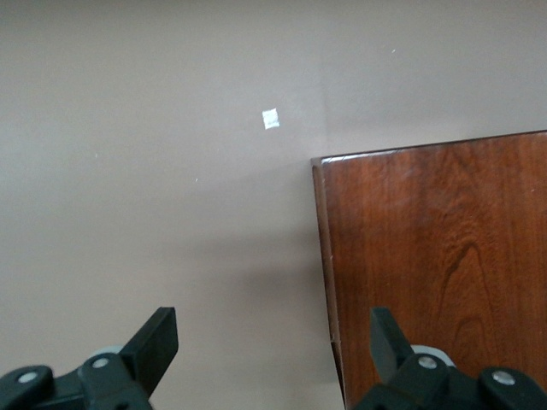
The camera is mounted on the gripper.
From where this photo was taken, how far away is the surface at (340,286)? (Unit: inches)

15.0 in

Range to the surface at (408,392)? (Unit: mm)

91 mm

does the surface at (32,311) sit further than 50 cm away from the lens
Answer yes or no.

Yes

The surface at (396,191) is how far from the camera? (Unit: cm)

36.3 cm

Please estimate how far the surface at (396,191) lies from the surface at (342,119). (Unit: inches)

9.3 in

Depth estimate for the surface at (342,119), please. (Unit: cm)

55.7 cm

